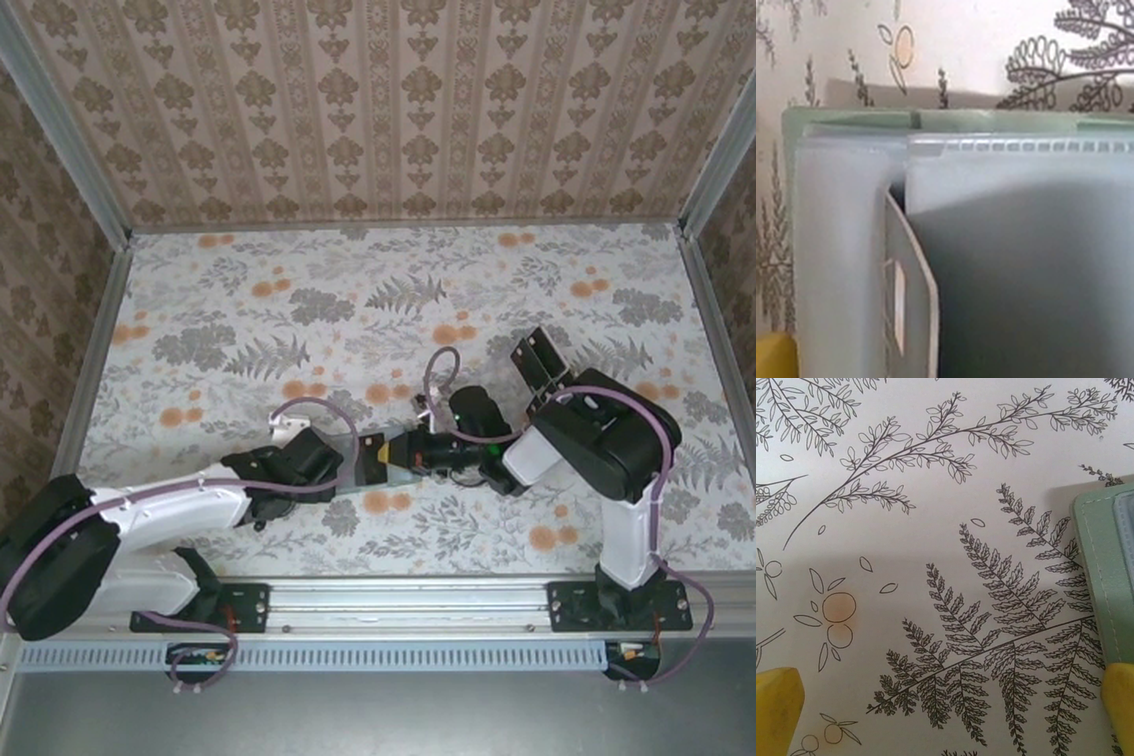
Prompt: Is distance camera to the spot at pixel x=1093, y=306 smaller than 4.1 centimetres? Yes or no?
Response: No.

Prompt: Distance of the spot at pixel x=1093, y=185 from the lens (centimeters)?
Response: Roughly 7.7 centimetres.

Prompt: i need the depth for the spot at pixel x=780, y=108
I need it in centimeters.
Response: Roughly 21.2 centimetres.

Prompt: How far does the camera sit from the spot at pixel x=990, y=159 (centimeters)?
Response: Roughly 8.9 centimetres.

